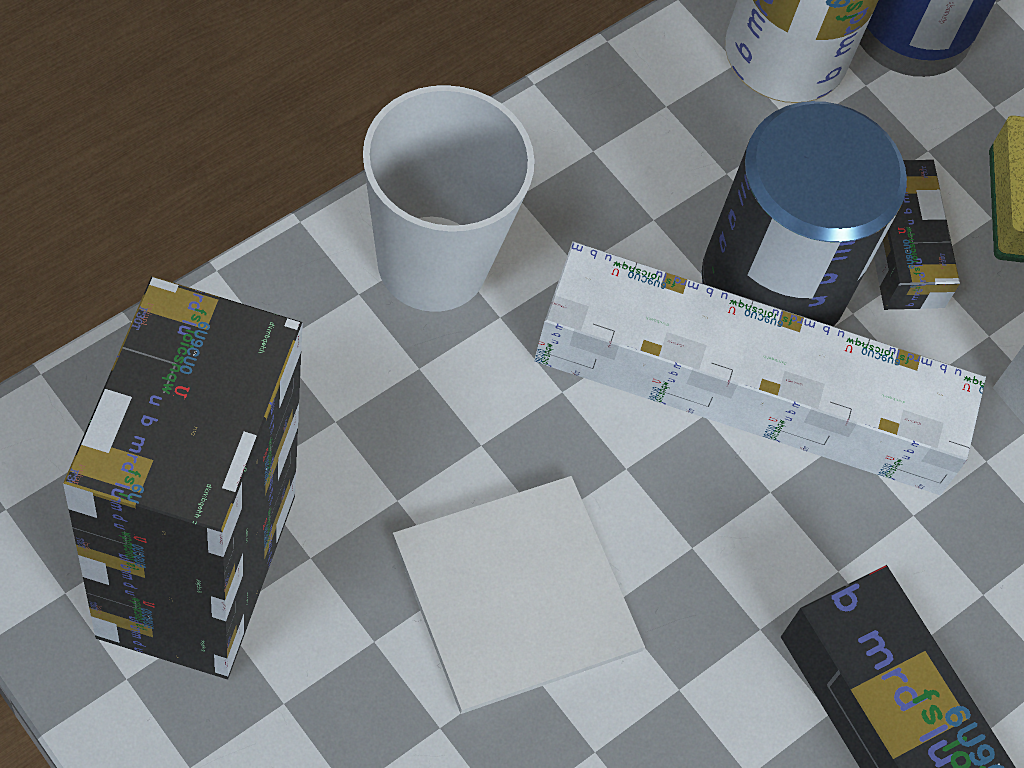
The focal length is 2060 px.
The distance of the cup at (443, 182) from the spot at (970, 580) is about 31.2 centimetres.
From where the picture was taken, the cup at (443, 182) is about 98.8 centimetres away.
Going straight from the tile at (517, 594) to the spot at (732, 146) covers 27.4 centimetres.
